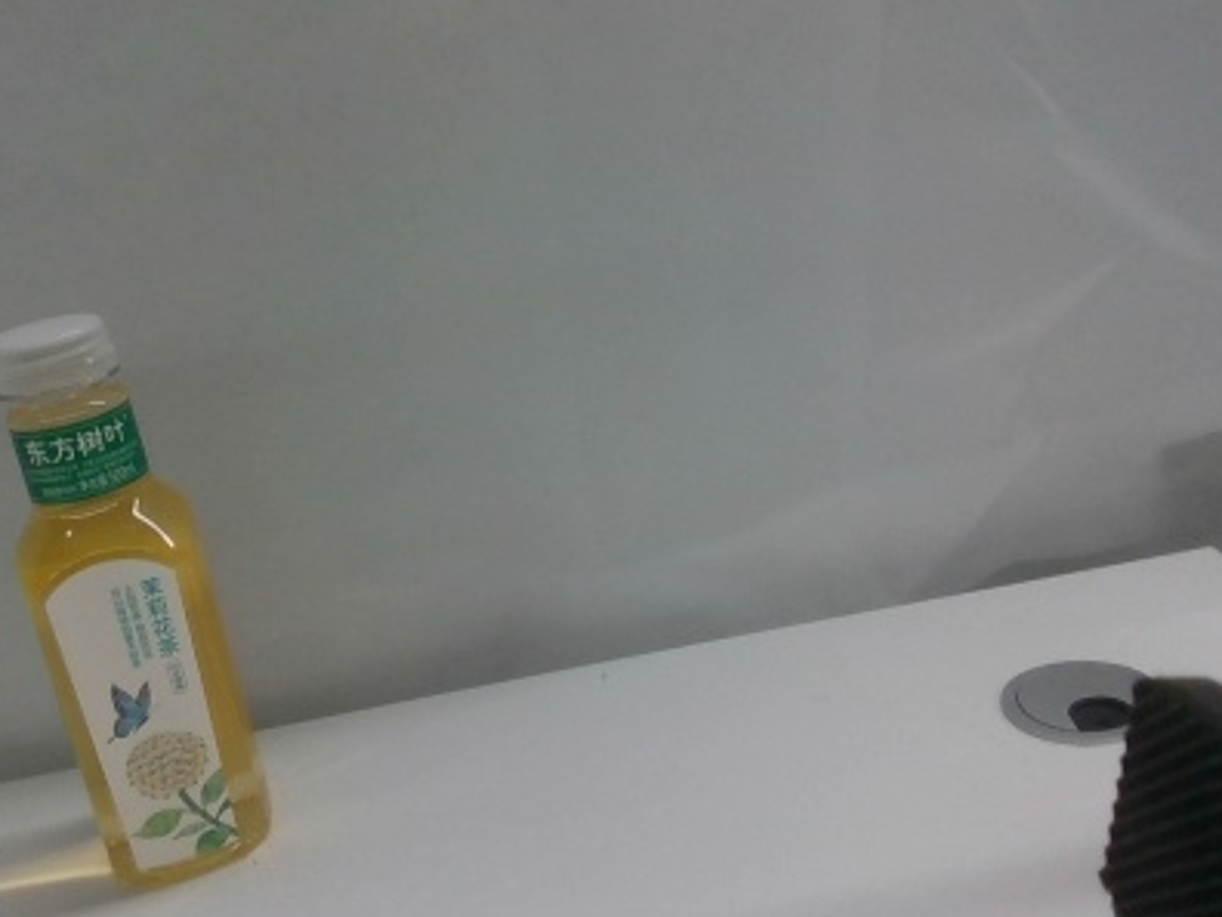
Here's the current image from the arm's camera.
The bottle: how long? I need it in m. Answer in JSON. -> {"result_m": 0.213}
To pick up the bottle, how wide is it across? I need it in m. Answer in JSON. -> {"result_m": 0.061}
